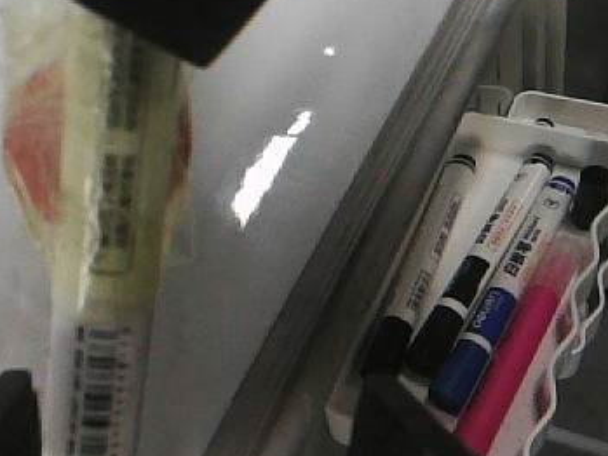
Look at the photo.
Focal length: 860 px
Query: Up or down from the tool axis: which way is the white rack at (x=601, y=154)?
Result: down
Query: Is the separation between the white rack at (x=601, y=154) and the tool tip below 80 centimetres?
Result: yes
